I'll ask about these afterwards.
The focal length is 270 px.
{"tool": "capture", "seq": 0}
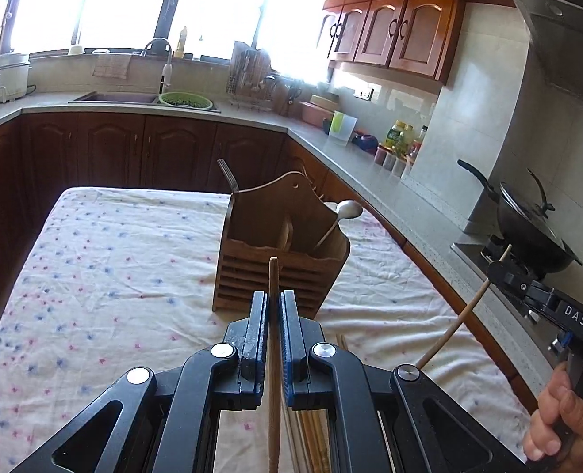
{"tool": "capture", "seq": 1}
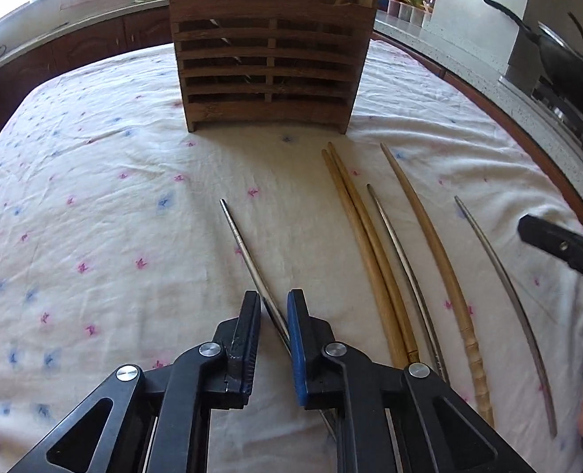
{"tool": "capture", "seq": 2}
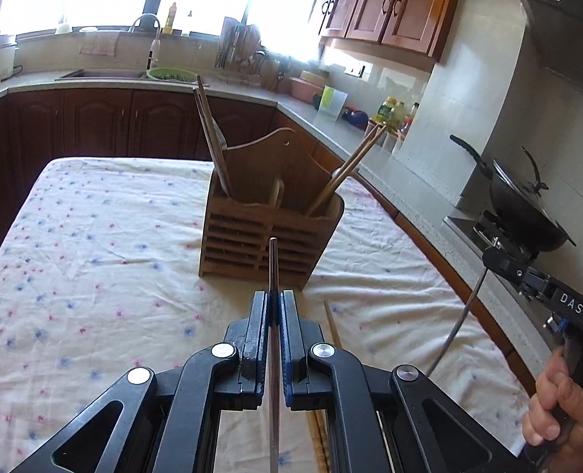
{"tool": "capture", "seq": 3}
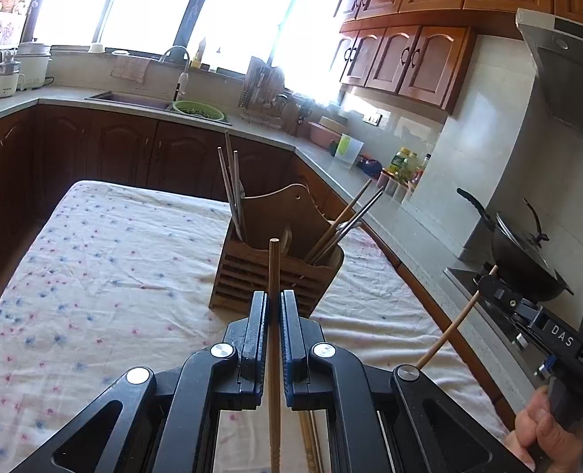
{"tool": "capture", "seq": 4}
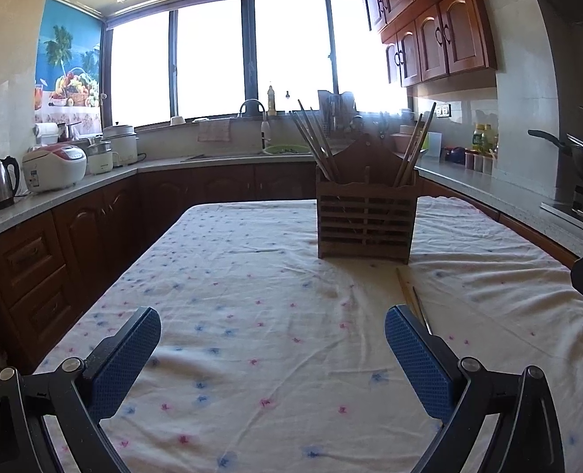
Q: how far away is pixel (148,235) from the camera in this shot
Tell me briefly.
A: Pixel (148,235) has a depth from the camera of 1.520 metres.
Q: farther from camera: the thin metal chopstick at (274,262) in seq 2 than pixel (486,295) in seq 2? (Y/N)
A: N
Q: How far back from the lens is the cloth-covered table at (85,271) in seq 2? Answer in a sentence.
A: The estimated depth of the cloth-covered table at (85,271) in seq 2 from the camera is 0.255 metres.
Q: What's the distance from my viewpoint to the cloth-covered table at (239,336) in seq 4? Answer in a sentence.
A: The depth at the cloth-covered table at (239,336) in seq 4 is 0.249 metres.
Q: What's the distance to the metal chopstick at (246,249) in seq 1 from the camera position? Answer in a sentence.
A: The distance from the camera to the metal chopstick at (246,249) in seq 1 is 0.145 metres.
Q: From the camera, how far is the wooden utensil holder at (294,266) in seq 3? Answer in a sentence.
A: Seen from the camera, the wooden utensil holder at (294,266) in seq 3 lies at a depth of 0.329 metres.
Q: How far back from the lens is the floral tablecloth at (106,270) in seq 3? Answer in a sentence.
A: The z-distance from the camera to the floral tablecloth at (106,270) in seq 3 is 0.323 metres.
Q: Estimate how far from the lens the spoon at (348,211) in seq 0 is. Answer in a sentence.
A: The distance from the camera to the spoon at (348,211) in seq 0 is 0.346 metres.
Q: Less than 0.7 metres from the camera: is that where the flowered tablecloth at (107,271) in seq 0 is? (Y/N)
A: Y
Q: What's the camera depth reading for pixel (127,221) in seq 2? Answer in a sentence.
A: The camera is separated from pixel (127,221) in seq 2 by 0.348 metres.
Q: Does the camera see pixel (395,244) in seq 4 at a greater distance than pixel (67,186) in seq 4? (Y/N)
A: N
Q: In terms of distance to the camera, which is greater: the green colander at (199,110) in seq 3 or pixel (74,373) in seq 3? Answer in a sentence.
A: Ranking the green colander at (199,110) in seq 3 and pixel (74,373) in seq 3 by depth, the farther comes out as the green colander at (199,110) in seq 3.
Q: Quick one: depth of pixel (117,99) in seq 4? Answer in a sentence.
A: Seen from the camera, pixel (117,99) in seq 4 lies at a depth of 1.823 metres.
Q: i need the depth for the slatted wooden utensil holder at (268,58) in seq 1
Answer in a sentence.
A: As far as I can tell, the slatted wooden utensil holder at (268,58) in seq 1 is 0.167 metres from the camera.
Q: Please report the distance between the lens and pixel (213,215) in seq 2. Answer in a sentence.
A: Pixel (213,215) in seq 2 appears at a camera distance of 0.277 metres.
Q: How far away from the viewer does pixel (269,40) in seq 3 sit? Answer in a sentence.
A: Pixel (269,40) in seq 3 has a depth from the camera of 1.610 metres.
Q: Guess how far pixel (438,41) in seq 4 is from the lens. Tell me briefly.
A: Pixel (438,41) in seq 4 is at a depth of 0.954 metres.
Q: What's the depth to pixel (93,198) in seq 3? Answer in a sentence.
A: The distance between the lens and pixel (93,198) in seq 3 is 0.442 metres.
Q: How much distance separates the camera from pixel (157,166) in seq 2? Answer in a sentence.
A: Relative to the camera, pixel (157,166) in seq 2 sits at a depth of 0.485 metres.
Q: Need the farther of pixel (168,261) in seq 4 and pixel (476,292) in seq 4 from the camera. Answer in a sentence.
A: Of the two, pixel (168,261) in seq 4 and pixel (476,292) in seq 4, the farther is pixel (168,261) in seq 4.
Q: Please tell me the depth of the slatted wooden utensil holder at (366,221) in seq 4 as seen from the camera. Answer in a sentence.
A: The range from the camera to the slatted wooden utensil holder at (366,221) in seq 4 is 0.376 metres.
